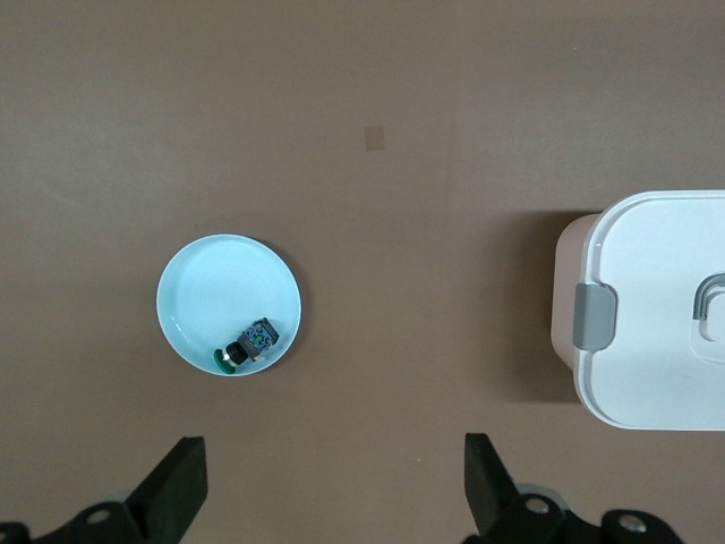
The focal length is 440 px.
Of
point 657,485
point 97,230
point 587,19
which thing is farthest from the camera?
point 657,485

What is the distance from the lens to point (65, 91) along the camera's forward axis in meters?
0.54

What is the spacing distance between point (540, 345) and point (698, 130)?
1.081 ft

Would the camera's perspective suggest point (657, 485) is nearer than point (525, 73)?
No

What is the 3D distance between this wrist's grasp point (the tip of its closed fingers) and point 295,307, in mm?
410

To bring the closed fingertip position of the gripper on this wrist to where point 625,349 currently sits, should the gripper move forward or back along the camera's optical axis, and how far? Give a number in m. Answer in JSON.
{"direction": "forward", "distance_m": 0.261}

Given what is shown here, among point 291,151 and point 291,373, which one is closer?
point 291,151

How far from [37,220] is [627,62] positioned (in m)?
0.77

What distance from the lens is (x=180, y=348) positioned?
57.1 centimetres

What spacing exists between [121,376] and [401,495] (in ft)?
1.38

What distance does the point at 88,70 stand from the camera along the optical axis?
0.54m

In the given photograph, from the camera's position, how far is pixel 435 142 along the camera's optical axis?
54.7 cm

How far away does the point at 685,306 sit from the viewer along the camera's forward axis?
42.0 cm

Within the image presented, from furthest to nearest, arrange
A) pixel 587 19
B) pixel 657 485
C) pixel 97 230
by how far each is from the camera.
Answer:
pixel 657 485
pixel 97 230
pixel 587 19

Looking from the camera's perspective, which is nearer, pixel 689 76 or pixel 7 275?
pixel 689 76

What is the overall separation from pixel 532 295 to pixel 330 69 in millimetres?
384

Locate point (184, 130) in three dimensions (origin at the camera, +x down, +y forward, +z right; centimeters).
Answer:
(-18.3, 54.9, -22.9)

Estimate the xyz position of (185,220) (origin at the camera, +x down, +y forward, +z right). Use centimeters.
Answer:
(-7.3, 56.4, -23.3)

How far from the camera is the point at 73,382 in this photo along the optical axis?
597mm

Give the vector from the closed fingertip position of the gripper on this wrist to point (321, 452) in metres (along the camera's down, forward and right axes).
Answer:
(0.181, 0.442, -0.052)

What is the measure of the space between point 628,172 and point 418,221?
271 millimetres

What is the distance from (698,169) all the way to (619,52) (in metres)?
0.18

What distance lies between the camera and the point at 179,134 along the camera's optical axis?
21.63 inches

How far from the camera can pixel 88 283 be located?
0.58 metres

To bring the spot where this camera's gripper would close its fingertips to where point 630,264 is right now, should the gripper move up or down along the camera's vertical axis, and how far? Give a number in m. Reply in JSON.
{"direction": "up", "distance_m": 0.074}

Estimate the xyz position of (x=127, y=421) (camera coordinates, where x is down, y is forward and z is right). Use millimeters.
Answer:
(200, 603, -331)

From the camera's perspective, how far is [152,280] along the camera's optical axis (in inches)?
22.67
